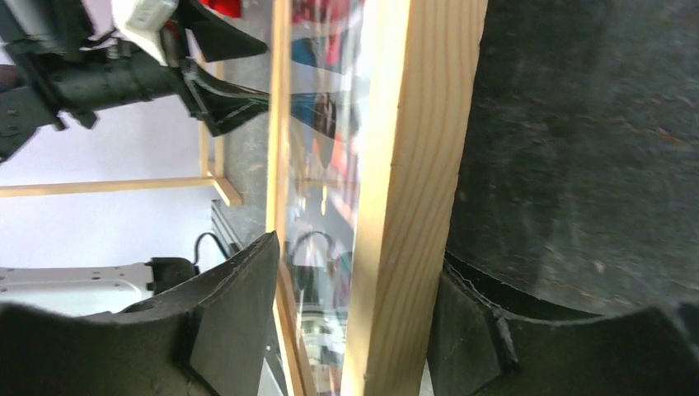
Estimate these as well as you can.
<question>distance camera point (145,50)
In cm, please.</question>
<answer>33.0</answer>
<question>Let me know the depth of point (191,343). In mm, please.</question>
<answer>64</answer>
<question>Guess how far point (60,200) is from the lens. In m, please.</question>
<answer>0.686</answer>
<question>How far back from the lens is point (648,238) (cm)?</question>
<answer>12.3</answer>
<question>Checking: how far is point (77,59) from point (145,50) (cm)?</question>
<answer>6.0</answer>
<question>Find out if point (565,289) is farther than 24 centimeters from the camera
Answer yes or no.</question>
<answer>No</answer>
